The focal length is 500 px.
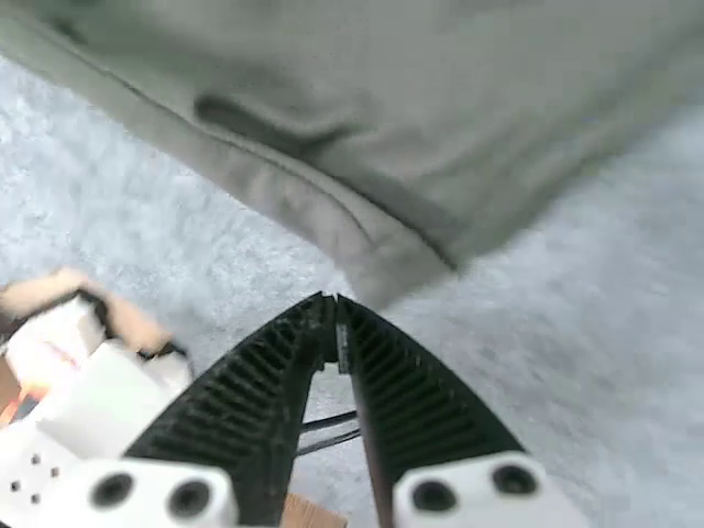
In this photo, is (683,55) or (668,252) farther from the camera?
(668,252)

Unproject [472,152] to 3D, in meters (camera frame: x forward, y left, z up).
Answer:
(0.162, -0.041, 0.034)

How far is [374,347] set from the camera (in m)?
0.114

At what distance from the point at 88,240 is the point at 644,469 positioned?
278mm

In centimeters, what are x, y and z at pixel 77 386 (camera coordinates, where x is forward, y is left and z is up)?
(23.0, 12.3, -6.0)

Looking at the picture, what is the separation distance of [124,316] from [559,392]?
211mm

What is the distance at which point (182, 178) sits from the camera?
0.195 m

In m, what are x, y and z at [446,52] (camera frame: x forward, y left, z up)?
(0.146, -0.029, 0.059)

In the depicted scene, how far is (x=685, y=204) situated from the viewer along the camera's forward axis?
0.156 m

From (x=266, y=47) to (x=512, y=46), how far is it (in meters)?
0.074

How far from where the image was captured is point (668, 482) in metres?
0.235

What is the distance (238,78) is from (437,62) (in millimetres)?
65

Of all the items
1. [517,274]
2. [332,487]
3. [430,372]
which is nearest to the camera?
[430,372]

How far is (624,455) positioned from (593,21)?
0.194 m

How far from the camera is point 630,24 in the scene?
131 millimetres

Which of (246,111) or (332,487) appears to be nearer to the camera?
(246,111)

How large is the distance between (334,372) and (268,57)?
5.75 inches

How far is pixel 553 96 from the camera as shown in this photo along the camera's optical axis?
0.478 feet

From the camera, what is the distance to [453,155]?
16.4cm

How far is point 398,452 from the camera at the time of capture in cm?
8.5

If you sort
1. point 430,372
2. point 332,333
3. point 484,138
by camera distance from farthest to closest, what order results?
point 484,138 → point 332,333 → point 430,372

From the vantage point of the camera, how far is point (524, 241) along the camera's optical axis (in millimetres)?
177

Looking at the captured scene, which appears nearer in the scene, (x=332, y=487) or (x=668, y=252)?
(x=668, y=252)
